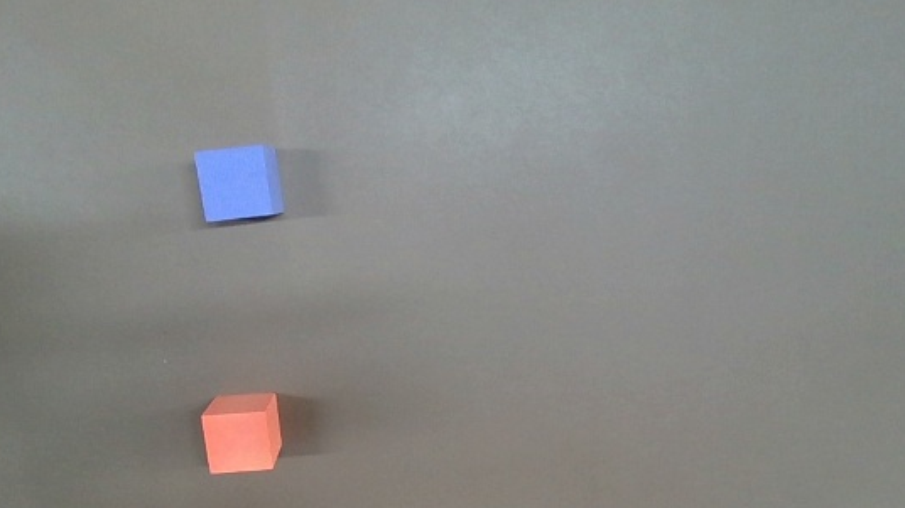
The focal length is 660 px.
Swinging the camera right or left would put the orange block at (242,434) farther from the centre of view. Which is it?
Right.

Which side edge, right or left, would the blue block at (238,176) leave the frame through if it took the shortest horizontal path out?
Left.

